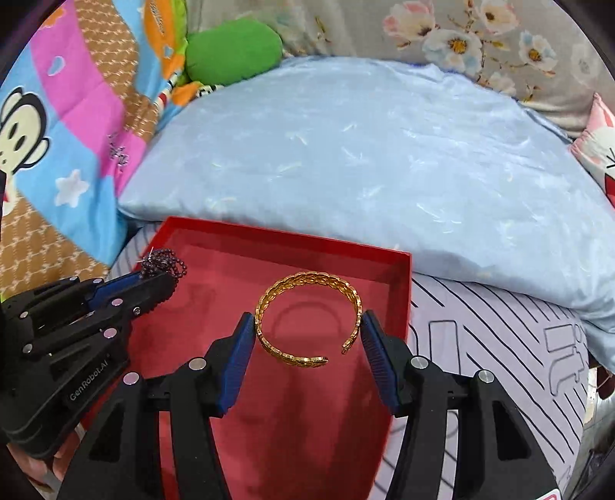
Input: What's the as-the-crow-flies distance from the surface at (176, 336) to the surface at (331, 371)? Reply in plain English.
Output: The estimated distance from the surface at (331, 371) to the surface at (176, 336) is 148 mm.
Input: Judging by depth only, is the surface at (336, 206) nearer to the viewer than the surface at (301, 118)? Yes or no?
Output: Yes
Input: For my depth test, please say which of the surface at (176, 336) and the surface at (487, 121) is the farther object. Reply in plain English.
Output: Seen from the camera, of the surface at (176, 336) and the surface at (487, 121) the further one is the surface at (487, 121).
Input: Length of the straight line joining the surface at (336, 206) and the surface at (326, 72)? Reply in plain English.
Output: A straight line from the surface at (336, 206) to the surface at (326, 72) would be 596 mm long.
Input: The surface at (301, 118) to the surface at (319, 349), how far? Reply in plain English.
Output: Between the surface at (301, 118) and the surface at (319, 349), the distance is 346 mm.
